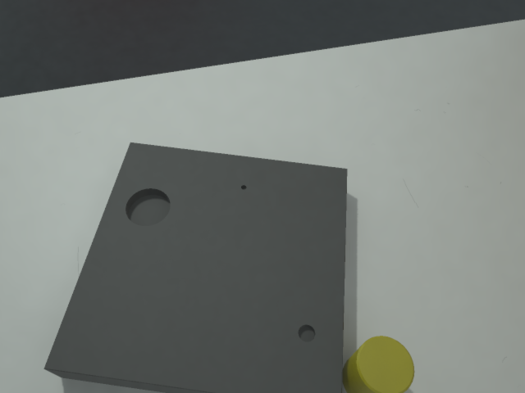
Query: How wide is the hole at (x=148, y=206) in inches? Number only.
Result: 1.3
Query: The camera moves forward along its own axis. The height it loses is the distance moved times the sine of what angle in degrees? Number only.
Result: 57
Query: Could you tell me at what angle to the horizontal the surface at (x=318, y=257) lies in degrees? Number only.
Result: 0
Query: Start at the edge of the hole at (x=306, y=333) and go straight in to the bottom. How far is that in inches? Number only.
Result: 0.2
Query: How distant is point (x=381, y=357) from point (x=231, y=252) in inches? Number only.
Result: 4.8
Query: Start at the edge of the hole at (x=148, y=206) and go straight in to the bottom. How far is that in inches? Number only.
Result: 0.4
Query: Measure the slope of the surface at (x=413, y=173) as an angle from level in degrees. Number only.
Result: 0
